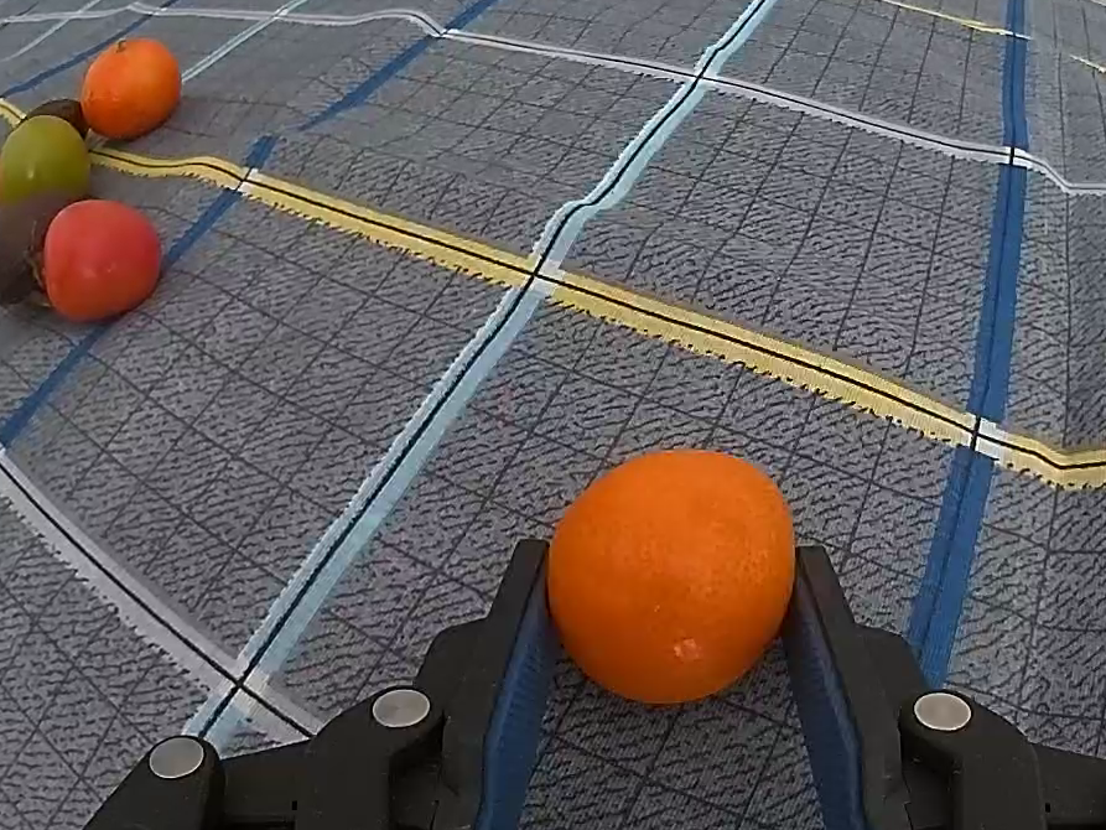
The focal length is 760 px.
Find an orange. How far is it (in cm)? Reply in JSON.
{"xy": [674, 553], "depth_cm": 10.3}
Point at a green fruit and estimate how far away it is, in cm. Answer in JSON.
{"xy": [41, 155], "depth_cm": 17.6}
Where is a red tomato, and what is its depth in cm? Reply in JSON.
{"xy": [103, 250], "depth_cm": 15.4}
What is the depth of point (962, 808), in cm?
6.2
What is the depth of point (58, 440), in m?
0.14
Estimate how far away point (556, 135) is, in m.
0.22
